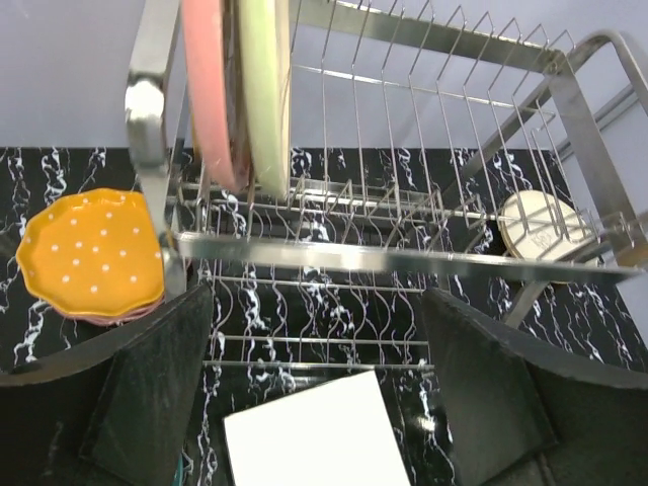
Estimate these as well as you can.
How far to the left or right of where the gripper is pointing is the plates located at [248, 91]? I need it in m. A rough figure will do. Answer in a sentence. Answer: To line the gripper up with the plates located at [248, 91], it needs to move 0.03 m left.
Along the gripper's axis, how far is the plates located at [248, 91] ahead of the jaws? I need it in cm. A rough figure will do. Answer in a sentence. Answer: For the fingertips to be even with the plates located at [248, 91], the arm must advance 8 cm.
